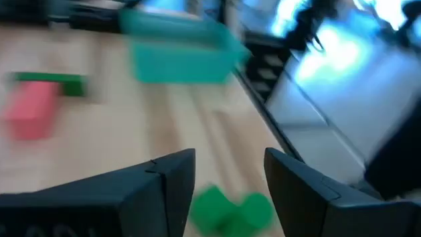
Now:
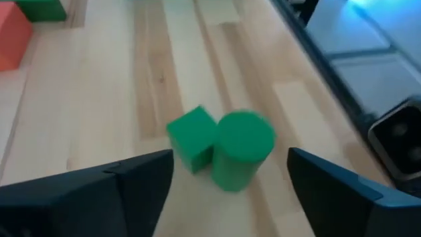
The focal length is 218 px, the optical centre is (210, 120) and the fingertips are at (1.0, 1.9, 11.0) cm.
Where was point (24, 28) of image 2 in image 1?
[55, 103]
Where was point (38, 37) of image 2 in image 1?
[64, 110]
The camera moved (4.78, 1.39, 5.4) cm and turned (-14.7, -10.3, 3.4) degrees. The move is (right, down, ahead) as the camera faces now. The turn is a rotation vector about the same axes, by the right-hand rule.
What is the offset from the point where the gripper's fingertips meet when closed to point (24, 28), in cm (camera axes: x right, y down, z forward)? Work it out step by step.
Same point in image 1: (55, 103)
Lens distortion: small
Without the rotation = (55, 103) rotated by (14.7, 10.3, -3.4) degrees = (100, 57)
Disparity in x = 100 - 24 = 76 px
Pixels from centre = 100 - 210 = -110 px
Depth = (focal length * move right - pixels from centre * move ahead) / disparity = (218 * 4.78 - (-110) * 5.4) / 76 = (1042.04 - (-594)) / 76 = 1636.04 / 76 = 21.5 cm
Right of the camera ≈ -18.6 cm
Down from the camera ≈ -9.2 cm
From the fingertips = (right, down, depth) - fingertips = (-18.6, -9.2, 21.5) - (1.0, 1.9, 11.0) = (-19.6, -11.1, 10.5) cm
Between the fingers? no
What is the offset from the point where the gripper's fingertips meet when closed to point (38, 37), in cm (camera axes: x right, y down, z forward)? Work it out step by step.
Same point in image 1: (64, 110)
Lens distortion: small
Without the rotation = (64, 110) rotated by (14.7, 10.3, -3.4) degrees = (109, 63)
Disparity in x = 109 - 38 = 71 px
Pixels from centre = 109 - 210 = -101 px
Depth = (focal length * move right - pixels from centre * move ahead) / disparity = (218 * 4.78 - (-101) * 5.4) / 71 = (1042.04 - (-545.4)) / 71 = 1587.44 / 71 = 22.4 cm
Right of the camera ≈ -18.0 cm
Down from the camera ≈ -8.6 cm
From the fingertips = (right, down, depth) - fingertips = (-18.0, -8.6, 22.4) - (1.0, 1.9, 11.0) = (-19.0, -10.5, 11.4) cm
Between the fingers? no
